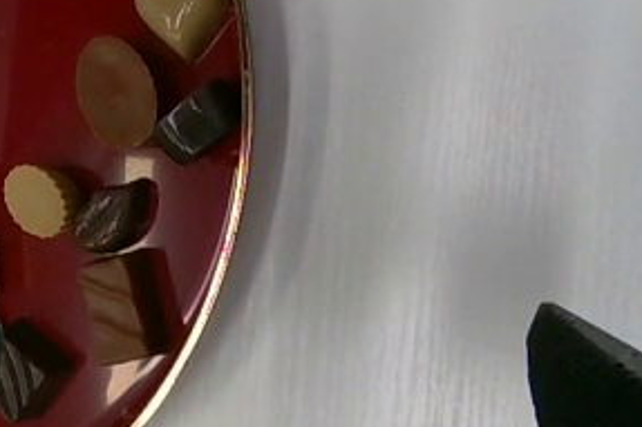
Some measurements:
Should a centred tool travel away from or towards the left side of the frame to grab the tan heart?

towards

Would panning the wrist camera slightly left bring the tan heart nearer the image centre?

yes

